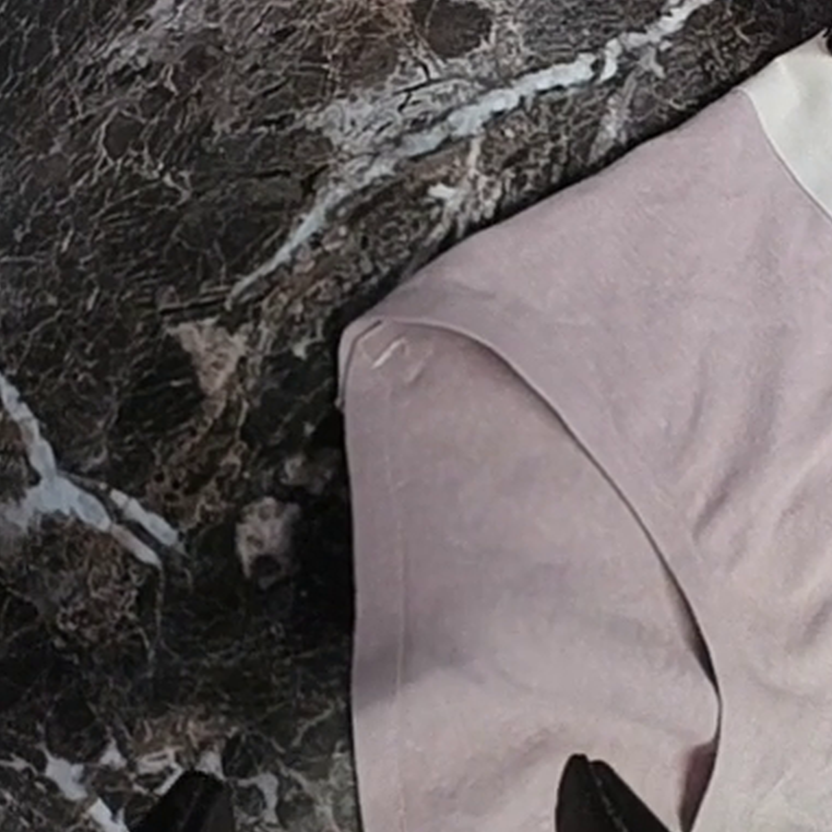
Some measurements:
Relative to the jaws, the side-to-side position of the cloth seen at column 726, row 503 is 0.071 m to the right.
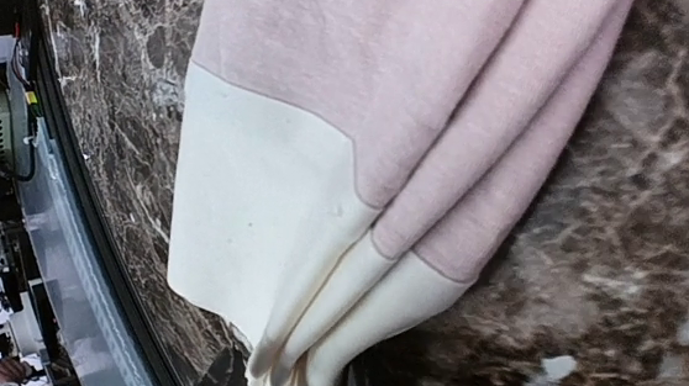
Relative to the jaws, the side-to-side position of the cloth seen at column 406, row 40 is 0.017 m to the right.
